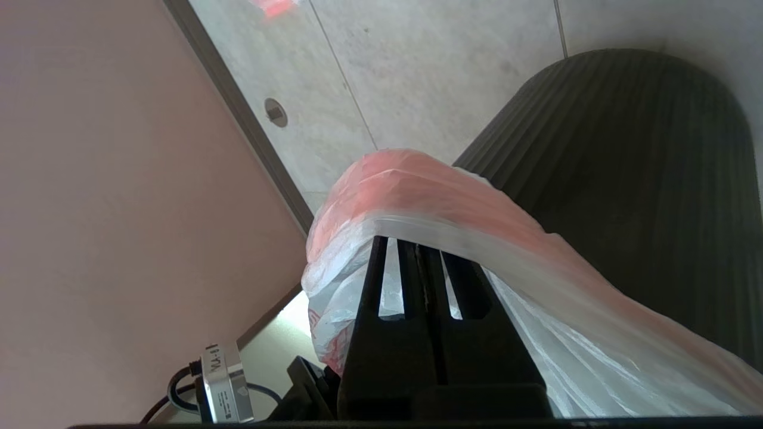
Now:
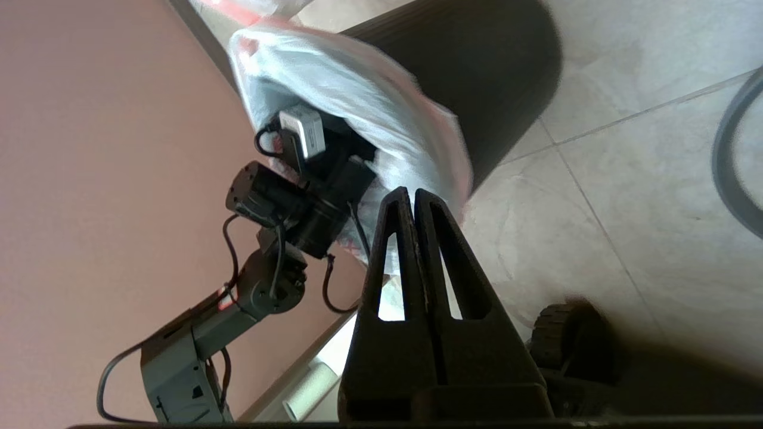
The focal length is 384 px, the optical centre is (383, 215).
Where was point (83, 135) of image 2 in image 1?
out of view
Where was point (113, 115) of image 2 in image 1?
out of view
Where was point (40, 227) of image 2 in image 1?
out of view
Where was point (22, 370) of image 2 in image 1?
out of view
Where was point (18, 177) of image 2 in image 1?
out of view
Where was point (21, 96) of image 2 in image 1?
out of view
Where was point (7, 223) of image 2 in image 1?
out of view
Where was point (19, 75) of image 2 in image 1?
out of view
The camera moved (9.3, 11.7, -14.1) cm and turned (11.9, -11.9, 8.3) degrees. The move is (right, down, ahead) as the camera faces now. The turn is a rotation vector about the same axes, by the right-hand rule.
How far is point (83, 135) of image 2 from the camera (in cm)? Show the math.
In image 1: out of view, so can't triangulate
Depth ≈ 76.7 cm
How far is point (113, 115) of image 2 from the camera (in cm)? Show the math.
In image 1: out of view, so can't triangulate
Depth ≈ 80.1 cm
